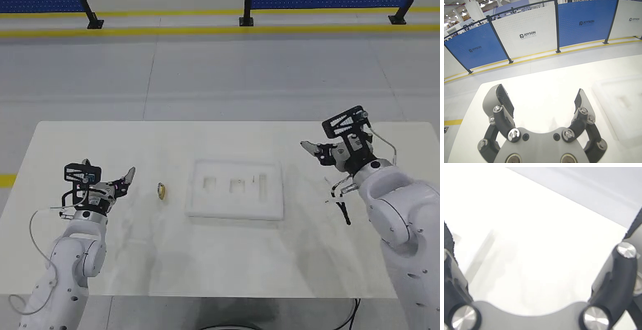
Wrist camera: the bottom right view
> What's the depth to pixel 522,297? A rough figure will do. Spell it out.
forty centimetres
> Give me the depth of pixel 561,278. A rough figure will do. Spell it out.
forty-three centimetres
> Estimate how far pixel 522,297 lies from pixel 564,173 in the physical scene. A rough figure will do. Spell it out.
one hundred thirty-two centimetres
